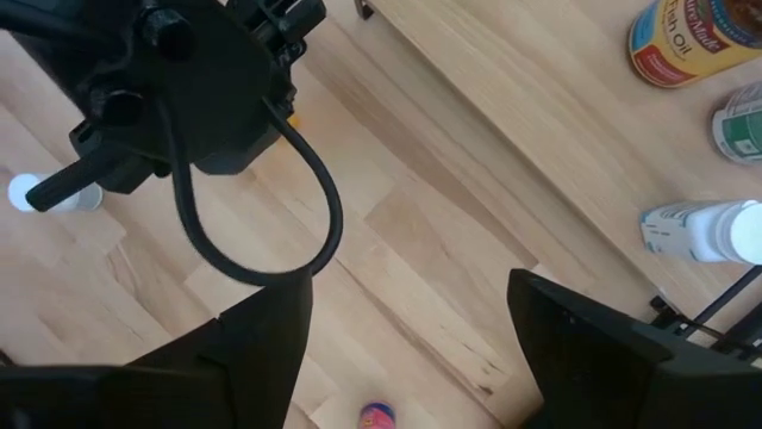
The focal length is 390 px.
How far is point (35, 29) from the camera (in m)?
0.10
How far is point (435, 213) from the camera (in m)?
0.38
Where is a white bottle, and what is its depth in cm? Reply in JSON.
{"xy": [703, 231], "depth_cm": 26.0}
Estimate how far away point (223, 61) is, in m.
0.14
